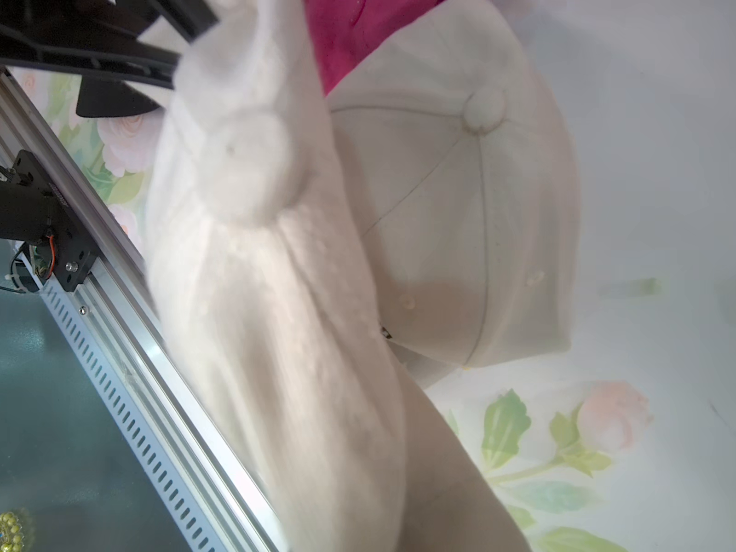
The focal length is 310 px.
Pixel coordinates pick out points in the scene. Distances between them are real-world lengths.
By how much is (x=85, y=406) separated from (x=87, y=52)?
1.351 feet

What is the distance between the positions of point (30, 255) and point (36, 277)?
27 millimetres

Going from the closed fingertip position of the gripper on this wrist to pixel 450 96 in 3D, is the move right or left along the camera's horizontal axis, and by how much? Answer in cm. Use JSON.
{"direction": "right", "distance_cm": 4.2}

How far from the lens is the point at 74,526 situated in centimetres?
33.9

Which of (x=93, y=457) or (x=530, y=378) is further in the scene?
(x=93, y=457)

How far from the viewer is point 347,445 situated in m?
0.064

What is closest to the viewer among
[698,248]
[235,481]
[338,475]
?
[338,475]

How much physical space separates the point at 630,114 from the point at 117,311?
482 millimetres

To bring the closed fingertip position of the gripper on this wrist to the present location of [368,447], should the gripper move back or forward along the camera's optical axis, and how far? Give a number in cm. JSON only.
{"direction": "back", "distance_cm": 2.6}

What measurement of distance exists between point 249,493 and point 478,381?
23.3 cm

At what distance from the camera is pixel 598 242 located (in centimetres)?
21.4

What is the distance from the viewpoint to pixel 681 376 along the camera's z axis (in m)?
0.202

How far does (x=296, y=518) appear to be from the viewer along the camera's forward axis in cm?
6.2

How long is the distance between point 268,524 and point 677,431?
1.028 feet

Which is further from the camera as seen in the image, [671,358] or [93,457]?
[93,457]

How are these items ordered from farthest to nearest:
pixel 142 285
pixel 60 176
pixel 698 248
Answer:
pixel 60 176 > pixel 142 285 > pixel 698 248

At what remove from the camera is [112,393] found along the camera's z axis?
325 mm

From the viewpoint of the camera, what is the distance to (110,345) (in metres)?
0.327

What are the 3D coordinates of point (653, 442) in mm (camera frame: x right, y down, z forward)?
(173, 95, 204)

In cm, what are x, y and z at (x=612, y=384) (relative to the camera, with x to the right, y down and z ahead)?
(15.3, 6.5, 21.0)

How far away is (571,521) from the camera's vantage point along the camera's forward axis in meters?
0.213

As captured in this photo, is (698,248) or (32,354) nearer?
(698,248)

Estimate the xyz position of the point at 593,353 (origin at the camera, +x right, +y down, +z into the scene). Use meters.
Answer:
(0.143, 0.047, 0.213)

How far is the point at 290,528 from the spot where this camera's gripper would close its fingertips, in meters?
0.033

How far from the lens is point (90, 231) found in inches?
13.34

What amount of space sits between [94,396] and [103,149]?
27.4 centimetres

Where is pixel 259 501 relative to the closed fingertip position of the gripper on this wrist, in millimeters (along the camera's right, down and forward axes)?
(-94, 144, 181)
